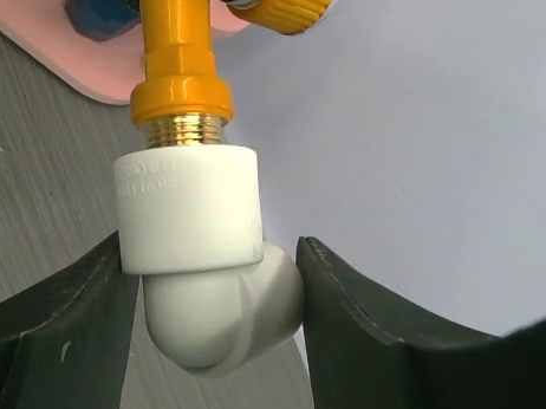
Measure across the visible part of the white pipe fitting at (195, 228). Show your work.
True span ~ 5.8 cm
Edge pixels: (166, 148), (244, 362)
Span in the image = sqrt((244 - 166)**2 + (362 - 148)**2) = 228 px
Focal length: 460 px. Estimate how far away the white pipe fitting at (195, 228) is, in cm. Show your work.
Depth = focal length * true span / span in the image = 460 * 5.8 / 228 = 11.7 cm
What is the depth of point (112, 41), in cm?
55.2
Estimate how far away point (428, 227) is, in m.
0.574
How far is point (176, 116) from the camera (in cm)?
11.7
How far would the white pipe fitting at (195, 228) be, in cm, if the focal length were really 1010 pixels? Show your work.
Depth = focal length * true span / span in the image = 1010 * 5.8 / 228 = 25.7 cm
